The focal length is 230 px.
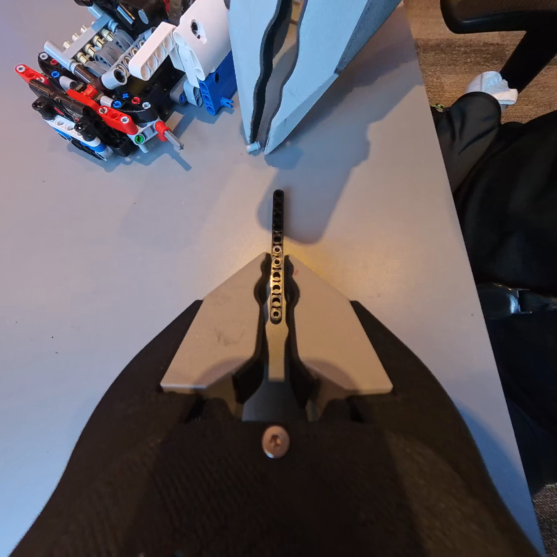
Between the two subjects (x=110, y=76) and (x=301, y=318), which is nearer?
(x=301, y=318)

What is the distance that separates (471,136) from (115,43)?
1.111 feet

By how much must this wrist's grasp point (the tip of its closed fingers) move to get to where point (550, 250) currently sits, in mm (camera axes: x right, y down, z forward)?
(193, -5, 13)

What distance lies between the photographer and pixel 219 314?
0.290 ft

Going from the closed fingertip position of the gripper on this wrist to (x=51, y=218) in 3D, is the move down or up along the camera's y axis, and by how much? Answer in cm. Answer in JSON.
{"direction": "up", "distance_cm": 2.5}

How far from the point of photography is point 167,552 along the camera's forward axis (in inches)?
1.46

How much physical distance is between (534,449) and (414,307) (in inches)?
8.69

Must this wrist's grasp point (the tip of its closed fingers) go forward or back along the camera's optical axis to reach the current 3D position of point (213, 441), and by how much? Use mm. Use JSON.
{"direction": "back", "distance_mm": 102}

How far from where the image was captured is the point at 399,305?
151 mm

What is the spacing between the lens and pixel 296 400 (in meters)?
0.135

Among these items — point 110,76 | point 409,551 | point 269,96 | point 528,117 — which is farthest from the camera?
point 528,117

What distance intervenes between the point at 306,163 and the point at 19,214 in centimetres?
19.8

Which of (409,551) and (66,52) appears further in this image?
(66,52)

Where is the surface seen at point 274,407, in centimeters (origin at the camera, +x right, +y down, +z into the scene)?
(-0.2, 7.4, 13.4)

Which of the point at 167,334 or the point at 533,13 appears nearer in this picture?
the point at 167,334

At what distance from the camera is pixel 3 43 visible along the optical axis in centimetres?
18.8

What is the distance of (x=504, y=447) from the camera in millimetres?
133

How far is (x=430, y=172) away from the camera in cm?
17.4

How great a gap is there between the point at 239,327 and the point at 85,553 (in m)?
0.056

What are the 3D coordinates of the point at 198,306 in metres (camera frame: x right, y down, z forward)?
(-0.031, 0.011, 0.092)

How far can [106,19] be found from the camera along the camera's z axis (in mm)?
149

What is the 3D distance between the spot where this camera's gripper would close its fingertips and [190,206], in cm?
7.1

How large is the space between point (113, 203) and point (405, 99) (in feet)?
0.776

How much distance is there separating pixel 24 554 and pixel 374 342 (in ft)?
0.286

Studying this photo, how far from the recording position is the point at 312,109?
184 millimetres

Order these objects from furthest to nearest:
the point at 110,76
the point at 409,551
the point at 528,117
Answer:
the point at 528,117, the point at 110,76, the point at 409,551

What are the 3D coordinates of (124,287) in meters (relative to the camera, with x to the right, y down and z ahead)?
(-0.097, 0.006, 0.147)
